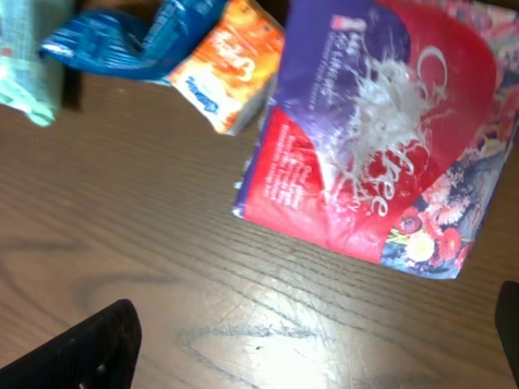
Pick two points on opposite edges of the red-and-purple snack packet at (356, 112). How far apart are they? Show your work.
Real size: about 11.1 cm
Edge pixels: (276, 90), (506, 154)
Apparent size = sqrt((506 - 276)^2 + (154 - 90)^2) = 239 px
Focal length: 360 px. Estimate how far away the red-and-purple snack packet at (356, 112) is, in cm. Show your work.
Distance = focal length * real size / apparent size = 360 * 11.1 / 239 = 16.7 cm
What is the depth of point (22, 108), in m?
0.250
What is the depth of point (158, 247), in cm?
26.5
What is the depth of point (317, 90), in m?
0.168
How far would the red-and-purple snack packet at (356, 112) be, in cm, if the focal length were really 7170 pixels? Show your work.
Distance = focal length * real size / apparent size = 7170 * 11.1 / 239 = 333.0 cm
